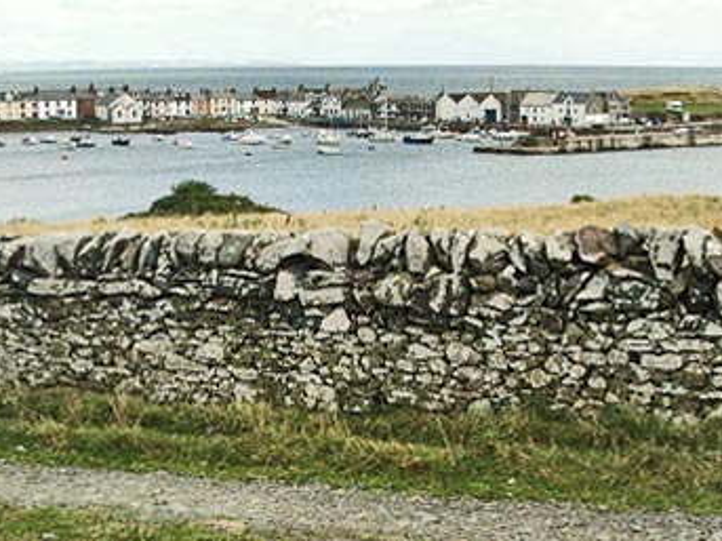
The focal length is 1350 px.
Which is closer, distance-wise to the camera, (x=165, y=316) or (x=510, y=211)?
(x=165, y=316)

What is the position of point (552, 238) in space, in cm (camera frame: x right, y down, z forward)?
(153, -25, 1086)

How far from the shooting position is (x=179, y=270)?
37.8 ft

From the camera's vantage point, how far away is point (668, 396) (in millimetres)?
10505

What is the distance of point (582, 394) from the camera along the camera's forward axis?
10666mm

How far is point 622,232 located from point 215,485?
3.81m

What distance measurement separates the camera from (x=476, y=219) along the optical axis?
3134 cm

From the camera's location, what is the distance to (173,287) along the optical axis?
1157 centimetres

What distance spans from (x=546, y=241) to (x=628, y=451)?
1.91 meters

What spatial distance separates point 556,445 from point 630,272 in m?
1.48

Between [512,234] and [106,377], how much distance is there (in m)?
3.75

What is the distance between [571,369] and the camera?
10.7 meters

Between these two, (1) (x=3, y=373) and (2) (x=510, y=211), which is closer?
(1) (x=3, y=373)

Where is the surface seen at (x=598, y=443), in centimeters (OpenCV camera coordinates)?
(176, 128, 1014)

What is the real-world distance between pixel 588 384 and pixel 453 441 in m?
1.21

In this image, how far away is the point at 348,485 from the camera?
9098 mm

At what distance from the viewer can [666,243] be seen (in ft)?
34.4

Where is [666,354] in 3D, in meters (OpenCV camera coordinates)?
(2.34, 0.65, 10.50)

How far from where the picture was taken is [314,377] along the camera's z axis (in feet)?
37.1

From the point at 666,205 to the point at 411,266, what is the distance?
86.0 feet

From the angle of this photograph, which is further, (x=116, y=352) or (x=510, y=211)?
(x=510, y=211)
